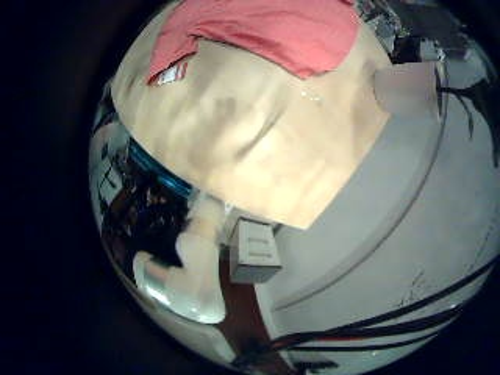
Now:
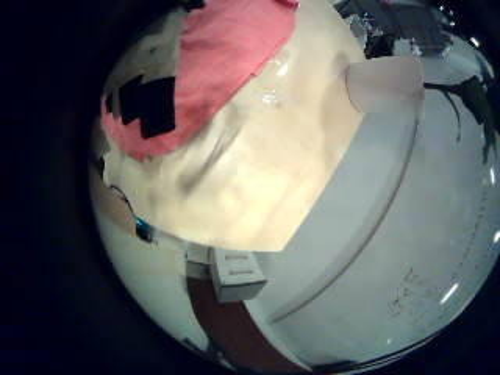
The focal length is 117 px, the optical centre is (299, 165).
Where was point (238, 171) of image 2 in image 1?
[284, 152]
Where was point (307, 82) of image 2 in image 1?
[340, 86]
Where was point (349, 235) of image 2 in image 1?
[368, 230]
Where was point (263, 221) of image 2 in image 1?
[296, 197]
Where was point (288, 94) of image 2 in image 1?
[325, 96]
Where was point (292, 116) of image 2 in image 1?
[328, 113]
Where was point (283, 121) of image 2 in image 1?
[321, 116]
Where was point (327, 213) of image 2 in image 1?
[350, 207]
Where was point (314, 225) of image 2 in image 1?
[336, 218]
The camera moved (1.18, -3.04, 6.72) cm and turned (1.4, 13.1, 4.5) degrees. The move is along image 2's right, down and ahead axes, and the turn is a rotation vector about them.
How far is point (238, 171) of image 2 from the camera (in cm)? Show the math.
Same point in image 1: (284, 152)
Lens distortion: too large to triangulate
Estimated depth: about 20.2 cm
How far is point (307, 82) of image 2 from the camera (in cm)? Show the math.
Same point in image 1: (340, 86)
Lens distortion: too large to triangulate
Estimated depth: about 22.2 cm
